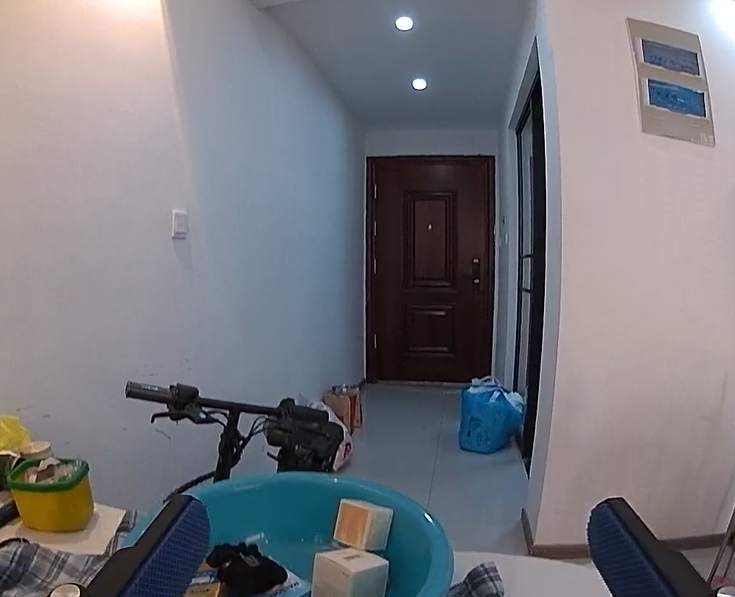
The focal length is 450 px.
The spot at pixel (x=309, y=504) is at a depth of 0.53 meters.
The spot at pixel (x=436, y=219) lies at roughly 4.11 meters from the camera.
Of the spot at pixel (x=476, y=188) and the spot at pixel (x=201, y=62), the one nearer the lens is the spot at pixel (x=201, y=62).
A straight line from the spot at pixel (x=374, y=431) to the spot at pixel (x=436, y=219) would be 2.05 meters long.
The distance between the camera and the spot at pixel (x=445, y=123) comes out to 3.89 meters.
